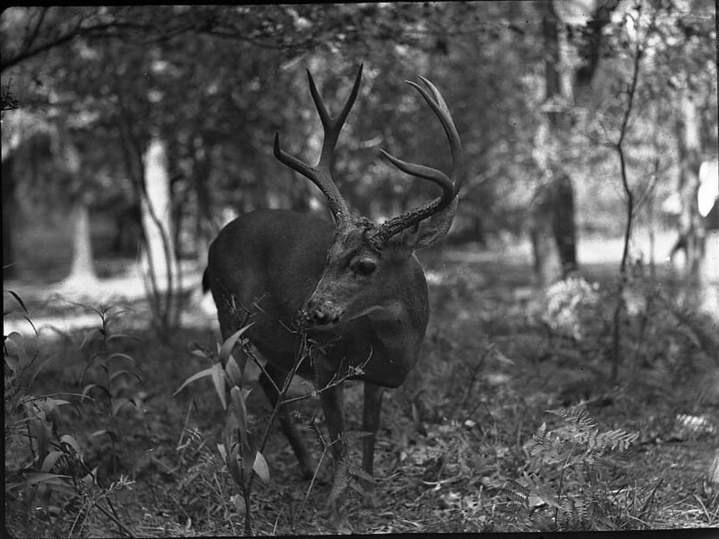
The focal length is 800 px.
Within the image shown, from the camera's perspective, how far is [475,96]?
11.5m

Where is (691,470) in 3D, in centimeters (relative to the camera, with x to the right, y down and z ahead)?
(204, 124, 491)

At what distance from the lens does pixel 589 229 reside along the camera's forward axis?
54.8 ft

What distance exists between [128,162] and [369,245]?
230 inches

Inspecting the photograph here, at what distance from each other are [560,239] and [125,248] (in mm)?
22497

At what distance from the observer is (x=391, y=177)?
10.8 metres

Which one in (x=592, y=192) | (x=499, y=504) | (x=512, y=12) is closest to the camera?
(x=499, y=504)

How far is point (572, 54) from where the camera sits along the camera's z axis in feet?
25.4

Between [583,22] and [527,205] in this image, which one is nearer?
[583,22]

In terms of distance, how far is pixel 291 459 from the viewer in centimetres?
546

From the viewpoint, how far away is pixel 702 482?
4685mm

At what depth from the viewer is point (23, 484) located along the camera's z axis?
3661 mm

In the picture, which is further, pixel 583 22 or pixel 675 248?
pixel 675 248

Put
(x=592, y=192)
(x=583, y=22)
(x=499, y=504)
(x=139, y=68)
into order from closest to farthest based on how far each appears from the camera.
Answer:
(x=499, y=504), (x=583, y=22), (x=139, y=68), (x=592, y=192)

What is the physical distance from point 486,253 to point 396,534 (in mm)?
20170

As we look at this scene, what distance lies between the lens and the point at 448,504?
465cm

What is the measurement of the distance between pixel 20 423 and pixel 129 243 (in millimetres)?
26957

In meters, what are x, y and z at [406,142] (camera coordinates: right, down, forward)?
(0.61, -1.65, 10.37)

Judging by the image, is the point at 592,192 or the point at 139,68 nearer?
the point at 139,68

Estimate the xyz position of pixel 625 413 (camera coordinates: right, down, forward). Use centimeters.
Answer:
(191, 104, 575)

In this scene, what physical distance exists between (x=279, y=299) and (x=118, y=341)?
188 inches

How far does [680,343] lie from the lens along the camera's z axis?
23.6ft

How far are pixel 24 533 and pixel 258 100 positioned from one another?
666 cm
